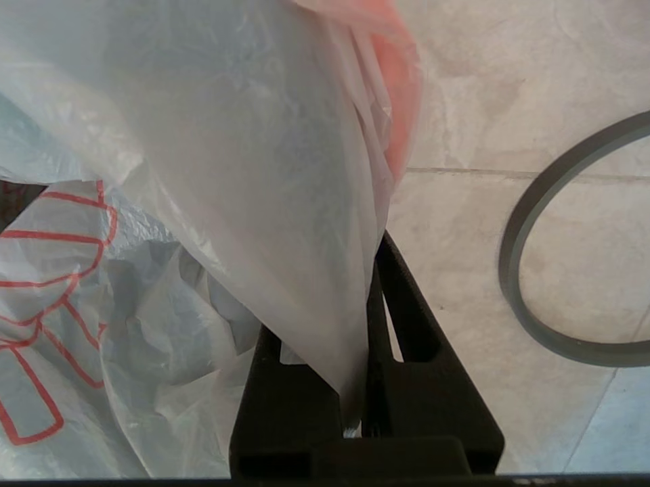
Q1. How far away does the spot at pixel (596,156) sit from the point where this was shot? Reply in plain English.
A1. The spot at pixel (596,156) lies at roughly 14.3 in from the camera.

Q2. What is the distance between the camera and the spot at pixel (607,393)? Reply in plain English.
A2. Seen from the camera, the spot at pixel (607,393) lies at a depth of 19.8 in.

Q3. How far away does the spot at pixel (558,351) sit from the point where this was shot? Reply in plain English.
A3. The distance from the camera to the spot at pixel (558,351) comes out to 17.9 in.

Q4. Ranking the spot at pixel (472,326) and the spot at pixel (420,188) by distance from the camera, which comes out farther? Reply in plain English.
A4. Between the spot at pixel (472,326) and the spot at pixel (420,188), the greater distance from the camera belongs to the spot at pixel (472,326).

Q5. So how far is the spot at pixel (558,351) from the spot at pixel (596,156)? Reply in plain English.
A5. The actual distance between the spot at pixel (558,351) and the spot at pixel (596,156) is close to 8.0 in.

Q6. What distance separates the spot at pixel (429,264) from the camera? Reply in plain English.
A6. The distance from the camera to the spot at pixel (429,264) comes out to 16.9 in.

